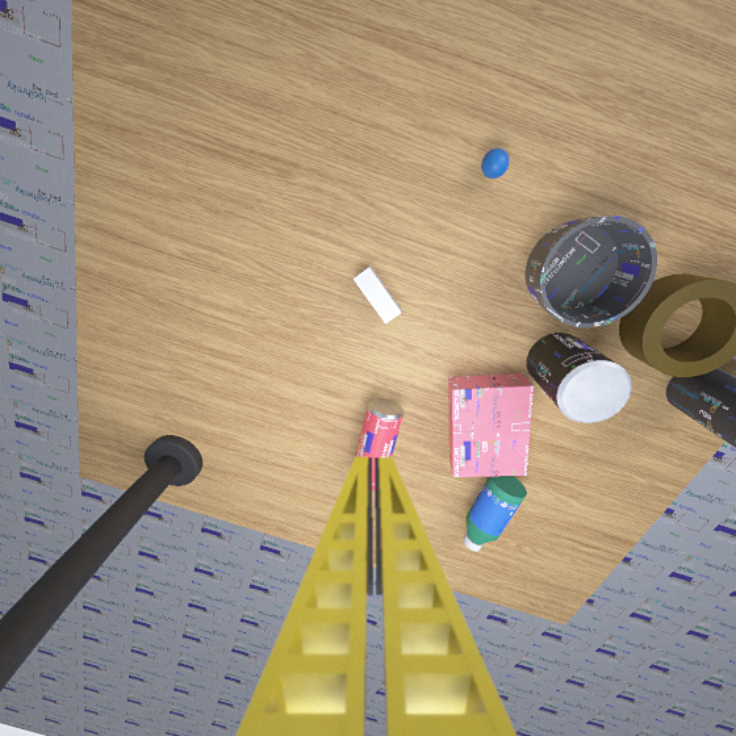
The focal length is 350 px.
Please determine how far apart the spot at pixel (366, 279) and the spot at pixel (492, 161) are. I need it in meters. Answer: 0.183
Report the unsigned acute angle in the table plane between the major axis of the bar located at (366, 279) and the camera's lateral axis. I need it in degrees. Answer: 54
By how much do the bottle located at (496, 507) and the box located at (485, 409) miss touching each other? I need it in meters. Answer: 0.014
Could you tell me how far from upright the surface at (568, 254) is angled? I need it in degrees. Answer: 90
